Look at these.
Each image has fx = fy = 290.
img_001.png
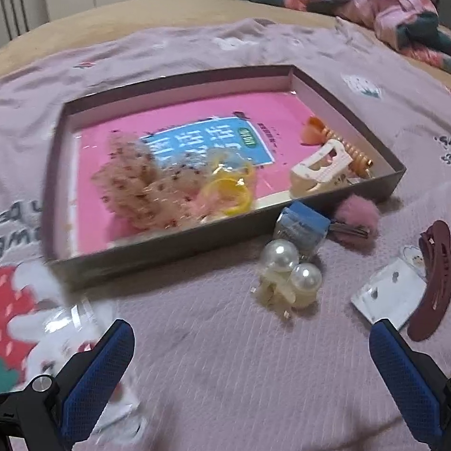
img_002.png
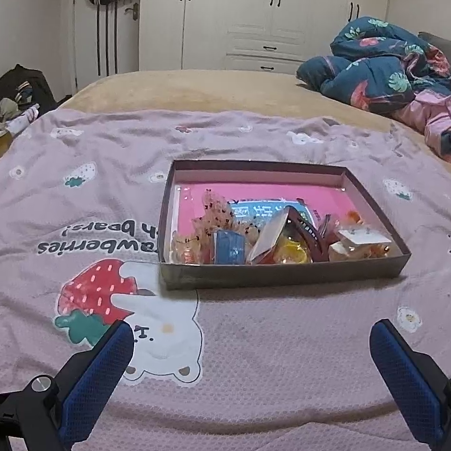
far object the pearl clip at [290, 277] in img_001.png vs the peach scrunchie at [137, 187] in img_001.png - The peach scrunchie
